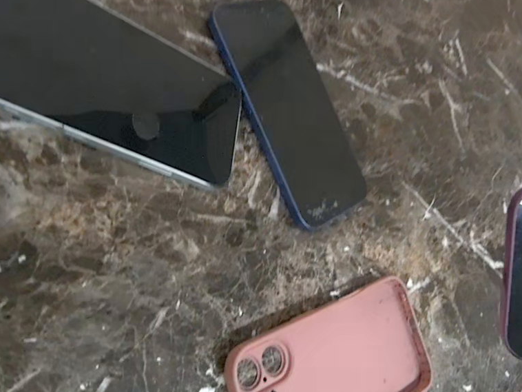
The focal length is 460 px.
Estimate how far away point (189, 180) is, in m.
0.251
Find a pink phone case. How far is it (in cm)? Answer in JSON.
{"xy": [349, 375], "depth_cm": 28.1}
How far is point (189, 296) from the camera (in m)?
0.238
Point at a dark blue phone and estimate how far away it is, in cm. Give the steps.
Position in the image: (257, 33)
Edges: (242, 1), (337, 217)
Apparent size = sqrt((337 - 242)**2 + (217 - 1)**2) = 236 px
Physical size ~ 14.5 cm
Distance from the camera = focal length * physical size / apparent size = 460 * 14.5 / 236 = 28.3 cm
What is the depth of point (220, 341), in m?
0.241
